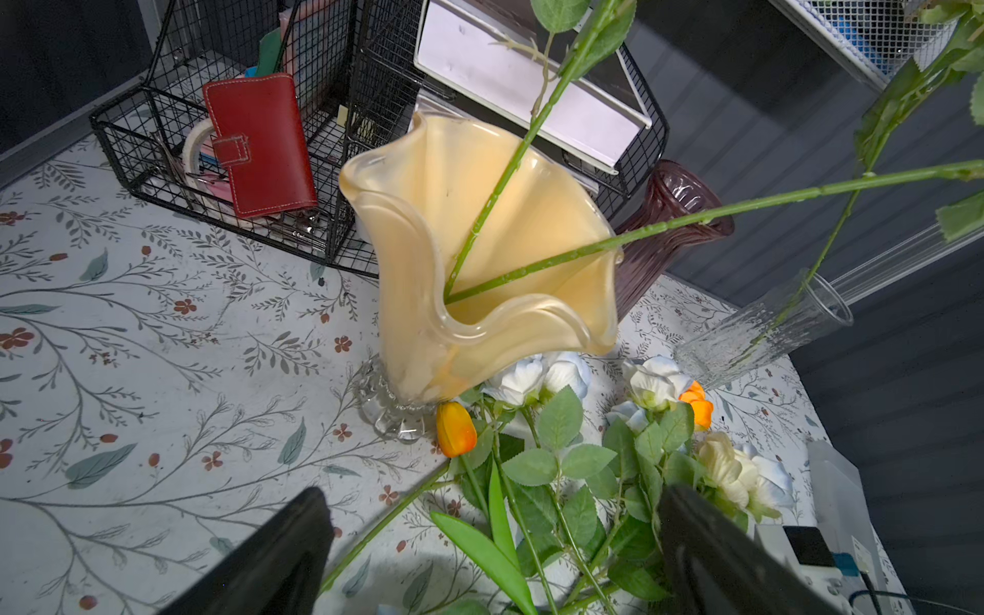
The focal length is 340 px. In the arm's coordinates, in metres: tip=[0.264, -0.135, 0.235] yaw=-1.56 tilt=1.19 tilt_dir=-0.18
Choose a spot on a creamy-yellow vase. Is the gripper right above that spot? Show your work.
Creamy-yellow vase: pixel (418, 184)
Spot straight below the gripper: (365, 566)
Error right in the picture ~ -0.036 m, after correcting for the viewing angle (in raw pixels, the point is right of the landing spot)
Error up in the picture ~ 0.142 m
Picture right, in the arm's axes = (cos(yaw), sin(yaw)) = (cos(-1.56), sin(-1.56)) = (0.011, -1.000)
Picture up, in the arm's axes = (-sin(yaw), cos(yaw)) = (1.000, 0.011)
Move = error right * picture right + error up * picture up = -0.036 * (0.011, -1.000) + 0.142 * (1.000, 0.011) = (0.142, 0.038) m
Goal = tip + move = (0.264, -0.135) + (0.142, 0.038) = (0.406, -0.097) m
Length of the move = sqrt(0.142**2 + 0.038**2) = 0.147 m
Lined up (within 0.02 m)? 0.147 >= 0.02, so no
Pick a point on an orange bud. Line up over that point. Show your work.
Orange bud: pixel (456, 428)
Spot straight below the gripper: (365, 566)
Error right in the picture ~ 0.050 m
Error up in the picture ~ 0.091 m
Picture right, in the arm's axes = (cos(yaw), sin(yaw)) = (cos(-1.56), sin(-1.56)) = (0.011, -1.000)
Picture up, in the arm's axes = (-sin(yaw), cos(yaw)) = (1.000, 0.011)
Move = error right * picture right + error up * picture up = 0.050 * (0.011, -1.000) + 0.091 * (1.000, 0.011) = (0.092, -0.049) m
Goal = tip + move = (0.264, -0.135) + (0.092, -0.049) = (0.356, -0.184) m
Length of the move = sqrt(0.092**2 + (-0.049)**2) = 0.104 m
Lined up before moving (within 0.02 m)? 0.104 >= 0.02, so no
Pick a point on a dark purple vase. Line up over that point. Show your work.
Dark purple vase: pixel (643, 267)
Spot straight below the gripper: (365, 566)
Error right in the picture ~ 0.219 m
Error up in the picture ~ 0.247 m
Picture right, in the arm's axes = (cos(yaw), sin(yaw)) = (cos(-1.56), sin(-1.56)) = (0.011, -1.000)
Picture up, in the arm's axes = (-sin(yaw), cos(yaw)) = (1.000, 0.011)
Move = error right * picture right + error up * picture up = 0.219 * (0.011, -1.000) + 0.247 * (1.000, 0.011) = (0.249, -0.216) m
Goal = tip + move = (0.264, -0.135) + (0.249, -0.216) = (0.513, -0.351) m
Length of the move = sqrt(0.249**2 + (-0.216)**2) = 0.330 m
Lined up before moving (within 0.02 m)? 0.330 >= 0.02, so no
